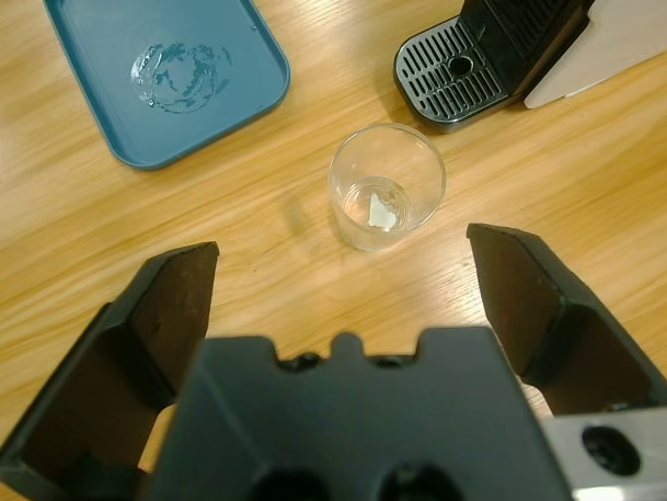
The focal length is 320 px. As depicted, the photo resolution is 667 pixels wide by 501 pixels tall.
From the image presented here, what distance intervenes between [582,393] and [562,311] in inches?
0.77

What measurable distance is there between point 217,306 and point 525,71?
0.30m

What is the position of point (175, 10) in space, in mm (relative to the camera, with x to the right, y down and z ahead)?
(-147, -223, 313)

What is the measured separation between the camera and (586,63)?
0.789 feet

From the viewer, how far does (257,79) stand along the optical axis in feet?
0.99

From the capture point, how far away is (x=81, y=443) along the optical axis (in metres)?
0.06

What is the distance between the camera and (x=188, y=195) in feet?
0.94

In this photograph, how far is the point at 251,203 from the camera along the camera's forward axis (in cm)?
28.5

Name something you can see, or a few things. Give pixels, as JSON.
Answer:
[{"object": "small clear glass cup", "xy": [387, 186]}]

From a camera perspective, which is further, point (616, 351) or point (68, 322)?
point (68, 322)

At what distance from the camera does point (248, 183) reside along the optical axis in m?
0.29

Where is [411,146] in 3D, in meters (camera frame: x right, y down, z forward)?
(0.051, -0.068, 0.215)

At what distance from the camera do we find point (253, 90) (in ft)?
0.98

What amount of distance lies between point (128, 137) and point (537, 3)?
0.33 meters

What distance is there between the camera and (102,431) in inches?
2.64

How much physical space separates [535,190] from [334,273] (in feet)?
0.62

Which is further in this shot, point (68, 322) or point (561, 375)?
point (68, 322)

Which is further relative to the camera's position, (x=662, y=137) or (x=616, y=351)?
(x=662, y=137)
